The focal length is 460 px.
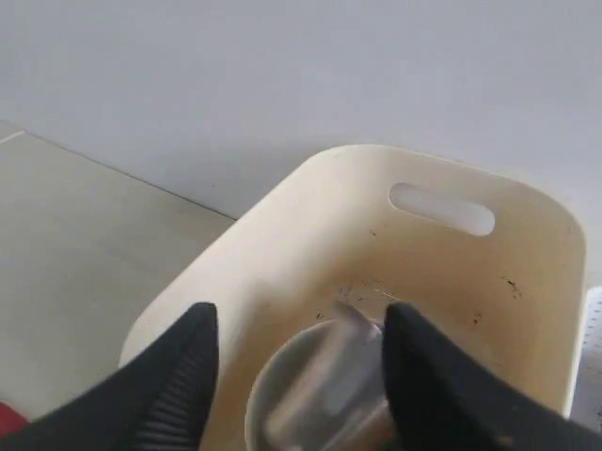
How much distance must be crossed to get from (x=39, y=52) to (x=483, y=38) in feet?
1.55

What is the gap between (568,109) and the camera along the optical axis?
0.875ft

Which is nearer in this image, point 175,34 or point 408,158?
point 408,158

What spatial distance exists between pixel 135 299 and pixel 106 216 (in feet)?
0.42

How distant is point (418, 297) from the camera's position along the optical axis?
15.32 inches

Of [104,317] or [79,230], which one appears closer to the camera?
[104,317]

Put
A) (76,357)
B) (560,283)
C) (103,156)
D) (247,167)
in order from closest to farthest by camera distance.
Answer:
(560,283), (76,357), (247,167), (103,156)

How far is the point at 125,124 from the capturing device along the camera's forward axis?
50.6 cm

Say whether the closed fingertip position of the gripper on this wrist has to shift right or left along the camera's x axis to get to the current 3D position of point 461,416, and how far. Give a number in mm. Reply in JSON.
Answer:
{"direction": "right", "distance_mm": 23}

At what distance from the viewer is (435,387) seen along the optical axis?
0.08m

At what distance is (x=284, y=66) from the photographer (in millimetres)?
356

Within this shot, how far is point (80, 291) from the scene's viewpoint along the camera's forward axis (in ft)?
1.37

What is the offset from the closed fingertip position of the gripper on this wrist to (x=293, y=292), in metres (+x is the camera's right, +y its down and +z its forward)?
(-0.006, 0.033, 0.237)

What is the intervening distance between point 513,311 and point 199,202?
1.071 ft

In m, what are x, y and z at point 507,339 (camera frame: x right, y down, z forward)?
(0.148, 0.095, 0.332)

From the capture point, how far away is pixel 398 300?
1.306ft

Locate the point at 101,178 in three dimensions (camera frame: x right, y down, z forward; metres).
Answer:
(-0.234, -0.033, 0.551)

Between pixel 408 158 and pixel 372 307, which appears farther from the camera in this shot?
pixel 372 307

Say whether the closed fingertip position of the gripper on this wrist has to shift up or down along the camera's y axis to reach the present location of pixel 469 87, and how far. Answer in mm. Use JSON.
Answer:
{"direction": "up", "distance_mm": 108}

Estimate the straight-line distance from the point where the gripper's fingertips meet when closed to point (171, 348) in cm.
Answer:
4.0

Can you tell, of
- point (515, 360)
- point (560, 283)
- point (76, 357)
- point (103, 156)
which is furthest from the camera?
point (103, 156)

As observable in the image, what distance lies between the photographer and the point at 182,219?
493mm

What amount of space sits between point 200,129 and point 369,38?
19.9 centimetres

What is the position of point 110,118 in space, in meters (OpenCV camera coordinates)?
(-0.208, -0.097, 0.516)

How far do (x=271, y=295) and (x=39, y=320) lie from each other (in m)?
0.21

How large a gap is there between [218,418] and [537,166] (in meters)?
0.26

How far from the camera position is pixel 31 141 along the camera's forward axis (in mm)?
619
